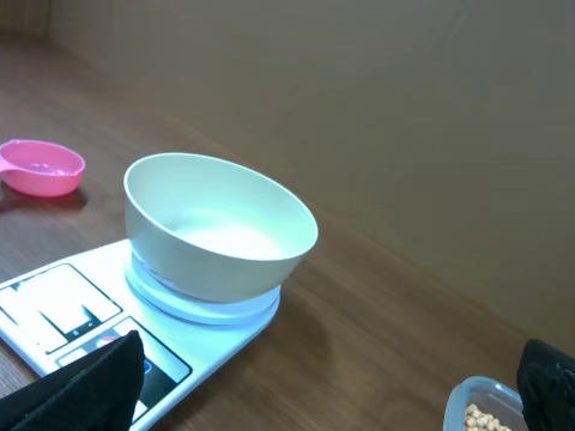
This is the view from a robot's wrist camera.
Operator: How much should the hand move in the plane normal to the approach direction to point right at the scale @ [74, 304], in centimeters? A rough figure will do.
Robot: left by 19 cm; down by 10 cm
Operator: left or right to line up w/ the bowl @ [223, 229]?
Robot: left
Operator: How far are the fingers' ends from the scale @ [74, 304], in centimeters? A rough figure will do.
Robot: 26 cm
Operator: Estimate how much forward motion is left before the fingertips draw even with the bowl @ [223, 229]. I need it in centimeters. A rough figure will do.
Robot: 28 cm
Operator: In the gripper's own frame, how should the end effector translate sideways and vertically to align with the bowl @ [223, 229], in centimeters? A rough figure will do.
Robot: left by 11 cm; down by 11 cm
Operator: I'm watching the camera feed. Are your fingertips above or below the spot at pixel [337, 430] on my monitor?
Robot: above
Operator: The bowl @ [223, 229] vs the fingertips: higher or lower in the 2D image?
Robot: higher
